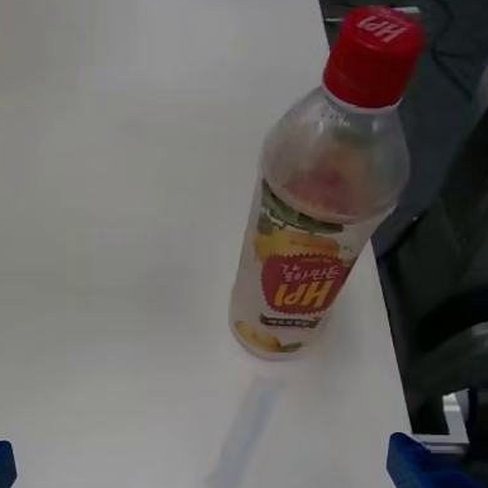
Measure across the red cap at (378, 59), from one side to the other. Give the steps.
True size ~ 2.8 cm
Opposite edges: (337, 41), (408, 73)
Size in the image = sqrt((408 - 337)**2 + (73 - 41)**2) = 78 px
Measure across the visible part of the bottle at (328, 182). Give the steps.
True size ~ 6.2 cm
Opposite edges: (265, 144), (384, 216)
Size in the image = sqrt((384 - 265)**2 + (216 - 144)**2) = 139 px
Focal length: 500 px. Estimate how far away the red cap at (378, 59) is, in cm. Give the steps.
Depth = focal length * true size / size in the image = 500 * 2.8 / 78 = 17.9 cm
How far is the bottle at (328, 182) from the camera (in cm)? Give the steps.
Depth = focal length * true size / size in the image = 500 * 6.2 / 139 = 22.3 cm
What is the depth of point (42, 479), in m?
0.287
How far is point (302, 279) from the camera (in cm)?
25.8
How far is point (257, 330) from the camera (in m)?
0.312
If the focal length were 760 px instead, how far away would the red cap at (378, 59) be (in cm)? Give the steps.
Depth = focal length * true size / size in the image = 760 * 2.8 / 78 = 27.3 cm
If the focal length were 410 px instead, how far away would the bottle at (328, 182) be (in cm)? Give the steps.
Depth = focal length * true size / size in the image = 410 * 6.2 / 139 = 18.3 cm
